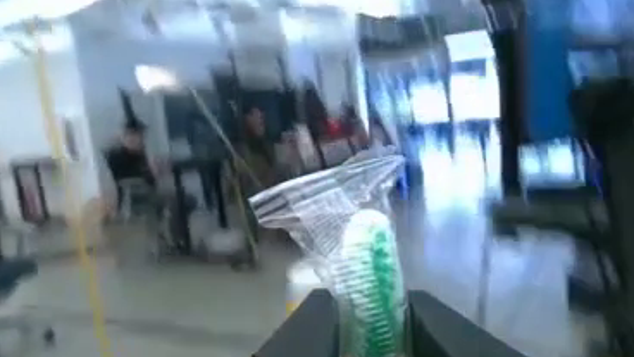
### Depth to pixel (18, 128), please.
457.8 centimetres

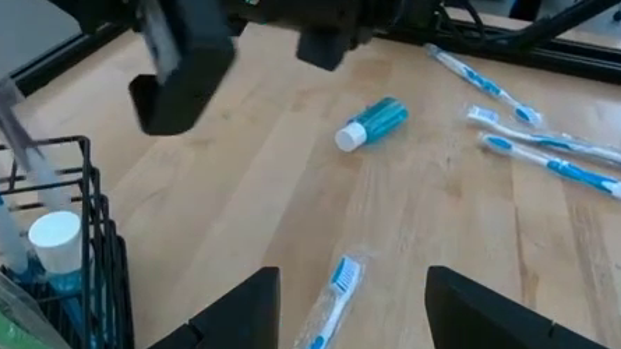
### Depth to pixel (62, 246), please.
19.8 centimetres

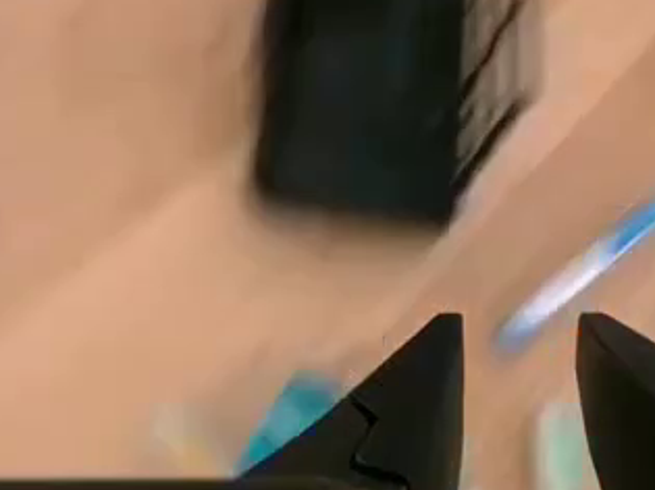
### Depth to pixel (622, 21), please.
31.4 centimetres

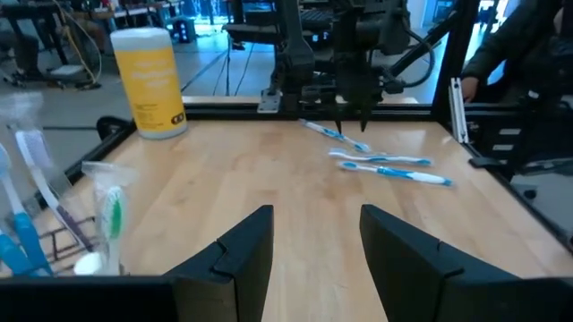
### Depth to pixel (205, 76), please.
393.1 centimetres

